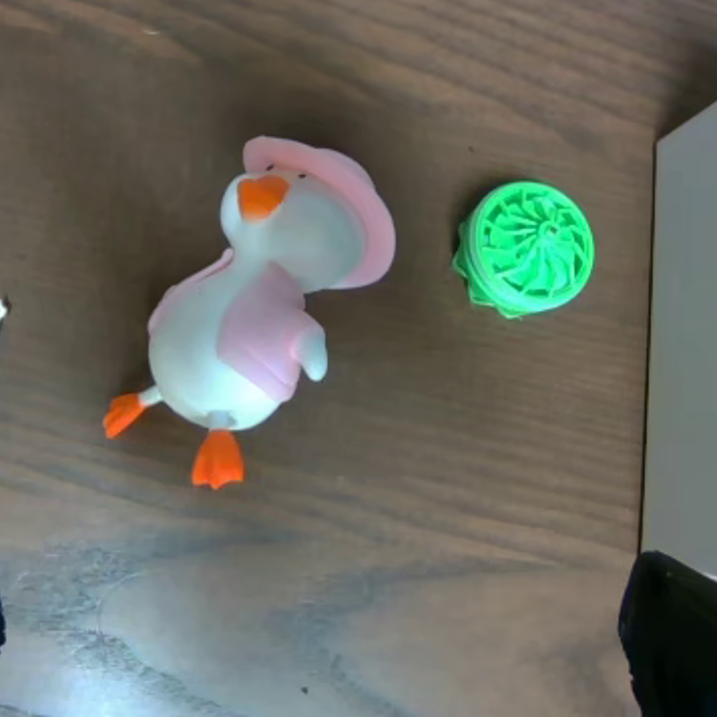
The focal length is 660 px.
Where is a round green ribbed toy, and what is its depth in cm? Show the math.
Location: (523, 262)
Edge pixels: (464, 277), (586, 220)
Size in pixels = √((586 - 464)² + (277 - 220)²) = 135 px
True size ≈ 5.3 cm
Depth = focal length · true size / size in pixels = 660 · 5.3 / 135 = 25.9 cm
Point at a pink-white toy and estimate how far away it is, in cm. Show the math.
Location: (237, 338)
Edge pixels: (198, 422), (345, 156)
Size in pixels = √((345 - 198)² + (422 - 156)²) = 304 px
True size ≈ 10.3 cm
Depth = focal length · true size / size in pixels = 660 · 10.3 / 304 = 22.4 cm
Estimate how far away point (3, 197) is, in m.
0.25
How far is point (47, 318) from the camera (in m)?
0.24
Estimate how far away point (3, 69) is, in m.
0.26
